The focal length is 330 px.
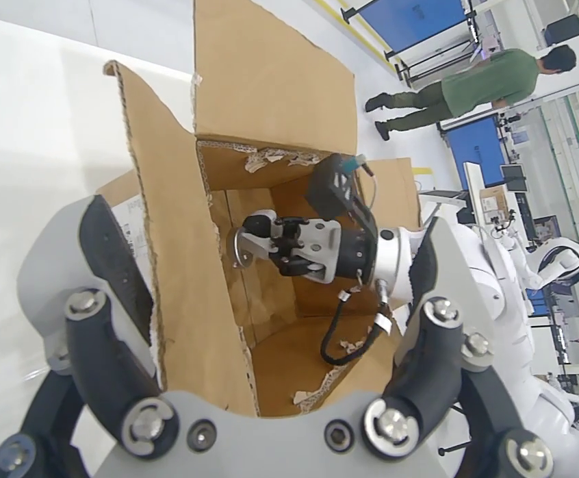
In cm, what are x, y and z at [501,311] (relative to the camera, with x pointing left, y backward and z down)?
(-21.0, -33.9, 7.2)

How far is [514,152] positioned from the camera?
498.7cm

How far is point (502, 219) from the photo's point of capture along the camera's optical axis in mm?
2320

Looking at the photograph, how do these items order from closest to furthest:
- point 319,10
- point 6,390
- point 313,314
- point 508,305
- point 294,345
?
point 6,390, point 508,305, point 294,345, point 313,314, point 319,10

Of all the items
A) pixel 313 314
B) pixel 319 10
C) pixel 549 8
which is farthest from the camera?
pixel 549 8

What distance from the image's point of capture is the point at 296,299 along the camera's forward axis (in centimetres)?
55.6

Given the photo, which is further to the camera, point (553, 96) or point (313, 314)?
point (553, 96)

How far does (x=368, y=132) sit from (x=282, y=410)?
301.3 cm

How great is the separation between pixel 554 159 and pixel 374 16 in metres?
3.887

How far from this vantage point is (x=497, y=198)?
2415 mm

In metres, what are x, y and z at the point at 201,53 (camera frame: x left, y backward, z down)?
(0.063, -0.220, -0.134)

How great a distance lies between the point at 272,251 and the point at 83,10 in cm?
112.8

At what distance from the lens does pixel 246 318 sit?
466mm

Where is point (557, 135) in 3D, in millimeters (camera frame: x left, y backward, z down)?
(-4146, -4967, -1589)

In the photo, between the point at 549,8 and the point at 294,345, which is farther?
the point at 549,8

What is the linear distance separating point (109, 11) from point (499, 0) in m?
5.590

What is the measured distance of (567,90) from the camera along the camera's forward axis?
4479 mm

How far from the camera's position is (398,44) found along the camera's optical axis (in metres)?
3.523

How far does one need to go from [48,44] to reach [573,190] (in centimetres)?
662.0

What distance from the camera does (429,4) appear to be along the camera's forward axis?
114.41 inches

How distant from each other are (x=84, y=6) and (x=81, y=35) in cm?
11.6

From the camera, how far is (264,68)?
0.284 metres

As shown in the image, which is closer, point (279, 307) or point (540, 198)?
point (279, 307)
